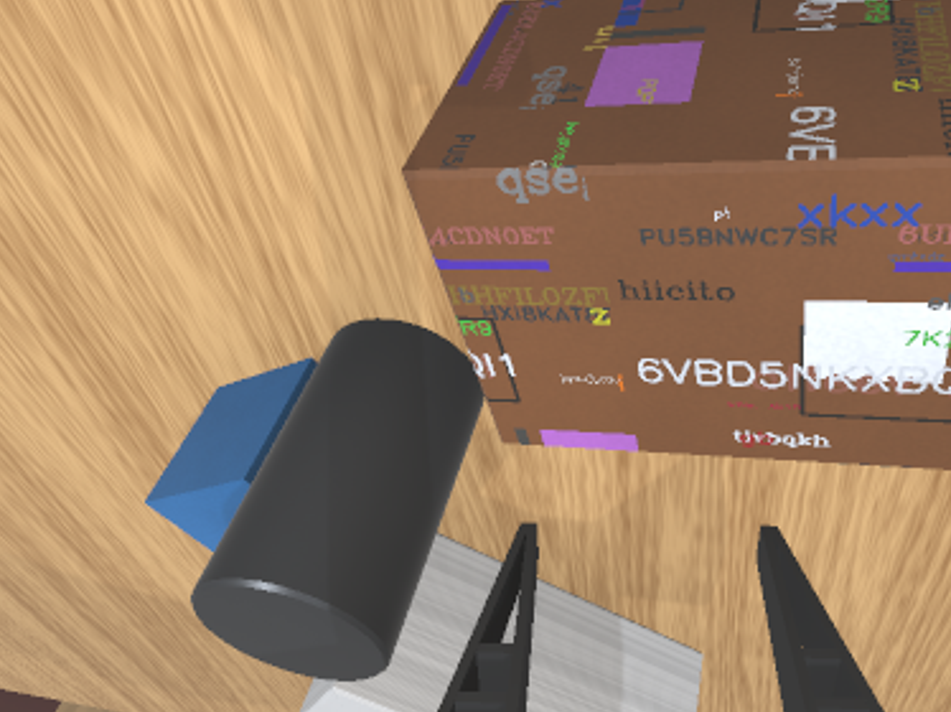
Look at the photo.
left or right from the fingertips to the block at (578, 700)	left
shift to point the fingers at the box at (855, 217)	right: 1 inch; up: 3 inches
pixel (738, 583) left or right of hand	right
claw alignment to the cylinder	left: 2 inches; up: 0 inches
